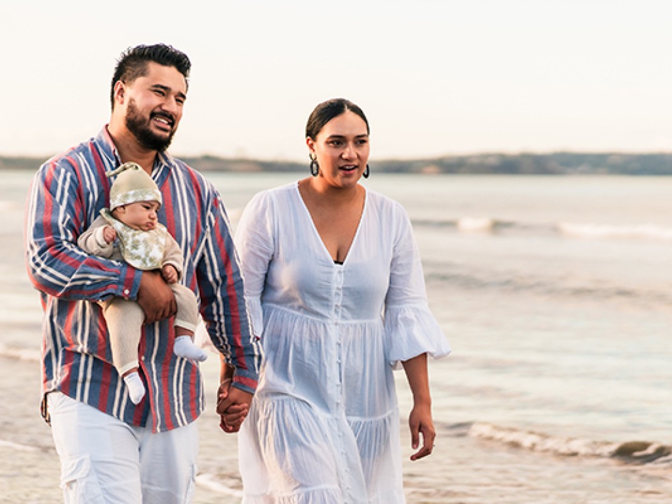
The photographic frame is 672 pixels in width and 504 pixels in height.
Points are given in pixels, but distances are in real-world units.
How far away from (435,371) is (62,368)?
7539 mm

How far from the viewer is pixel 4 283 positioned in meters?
18.6

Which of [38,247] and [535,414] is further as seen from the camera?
[535,414]

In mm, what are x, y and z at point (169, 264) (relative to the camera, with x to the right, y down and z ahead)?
(-464, 34, 3223)

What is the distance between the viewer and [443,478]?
688cm

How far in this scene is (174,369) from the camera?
334 centimetres

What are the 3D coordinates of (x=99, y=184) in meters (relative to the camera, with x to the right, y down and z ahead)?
(-0.66, -0.19, 3.24)

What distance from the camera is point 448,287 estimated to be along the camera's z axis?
19857 mm

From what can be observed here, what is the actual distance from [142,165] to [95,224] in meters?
0.28

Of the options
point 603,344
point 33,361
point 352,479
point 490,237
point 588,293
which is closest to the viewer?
point 352,479

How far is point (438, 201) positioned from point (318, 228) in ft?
166

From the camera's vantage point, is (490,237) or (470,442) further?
(490,237)

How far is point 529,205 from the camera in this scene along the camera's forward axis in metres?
51.2

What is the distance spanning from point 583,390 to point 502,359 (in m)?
1.52

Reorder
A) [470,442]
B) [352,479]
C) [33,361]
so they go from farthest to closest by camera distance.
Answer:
[33,361], [470,442], [352,479]

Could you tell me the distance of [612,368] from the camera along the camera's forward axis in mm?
11394

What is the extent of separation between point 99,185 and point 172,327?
46 centimetres

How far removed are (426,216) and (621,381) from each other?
31961 millimetres

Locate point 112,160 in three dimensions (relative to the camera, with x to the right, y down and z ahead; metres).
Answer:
(-0.64, -0.26, 3.31)

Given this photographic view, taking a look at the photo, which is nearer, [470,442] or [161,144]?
[161,144]

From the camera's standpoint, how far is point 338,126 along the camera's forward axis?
4.10 meters

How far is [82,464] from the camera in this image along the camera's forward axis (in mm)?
3138

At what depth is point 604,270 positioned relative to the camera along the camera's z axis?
24.7m
